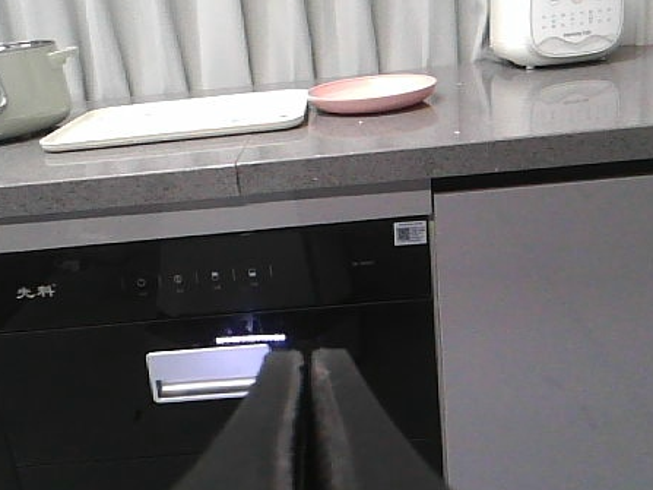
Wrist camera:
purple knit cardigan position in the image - not in this picture
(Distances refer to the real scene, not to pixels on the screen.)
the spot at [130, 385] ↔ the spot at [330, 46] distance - 81 centimetres
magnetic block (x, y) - can't see any magnetic block
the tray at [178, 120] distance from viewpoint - 114 centimetres
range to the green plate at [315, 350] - not in the image
